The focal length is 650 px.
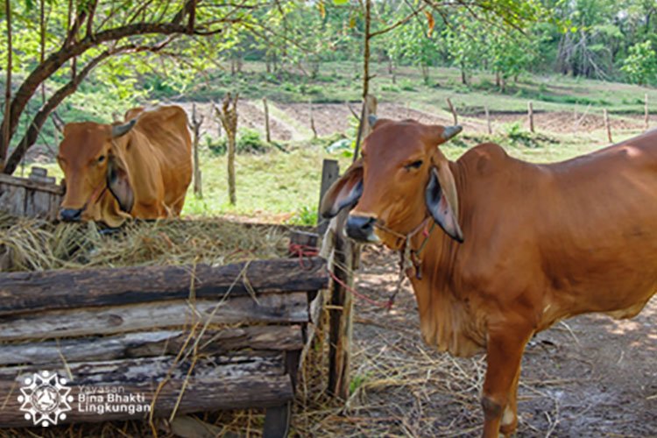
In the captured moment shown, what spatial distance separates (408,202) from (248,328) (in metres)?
0.98

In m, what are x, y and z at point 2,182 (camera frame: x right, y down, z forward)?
(-2.13, -0.24, 4.27)

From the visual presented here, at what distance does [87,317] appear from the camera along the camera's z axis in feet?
9.96

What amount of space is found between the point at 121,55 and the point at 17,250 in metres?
4.57

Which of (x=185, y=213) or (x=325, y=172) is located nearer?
(x=325, y=172)

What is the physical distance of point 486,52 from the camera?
32.2m

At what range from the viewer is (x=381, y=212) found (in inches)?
118

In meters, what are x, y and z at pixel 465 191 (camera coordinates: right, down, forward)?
(0.70, -0.14, 3.36)

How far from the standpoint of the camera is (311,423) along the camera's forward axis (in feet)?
12.1

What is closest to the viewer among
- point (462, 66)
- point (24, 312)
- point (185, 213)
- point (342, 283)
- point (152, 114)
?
point (24, 312)

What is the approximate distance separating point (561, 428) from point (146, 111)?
481cm

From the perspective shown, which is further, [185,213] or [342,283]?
[185,213]

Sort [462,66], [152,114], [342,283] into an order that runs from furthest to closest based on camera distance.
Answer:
[462,66]
[152,114]
[342,283]

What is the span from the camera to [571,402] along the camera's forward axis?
13.4 feet

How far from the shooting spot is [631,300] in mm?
3391

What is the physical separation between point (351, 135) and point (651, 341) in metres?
13.9

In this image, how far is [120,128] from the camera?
4.90 metres

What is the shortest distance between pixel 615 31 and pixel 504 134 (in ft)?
73.9

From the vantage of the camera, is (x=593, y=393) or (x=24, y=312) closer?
(x=24, y=312)

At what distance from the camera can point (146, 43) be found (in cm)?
691

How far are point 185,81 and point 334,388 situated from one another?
5.51 metres

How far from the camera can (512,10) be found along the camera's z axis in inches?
229

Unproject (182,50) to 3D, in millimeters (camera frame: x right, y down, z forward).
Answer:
(-1753, -2027, 7863)
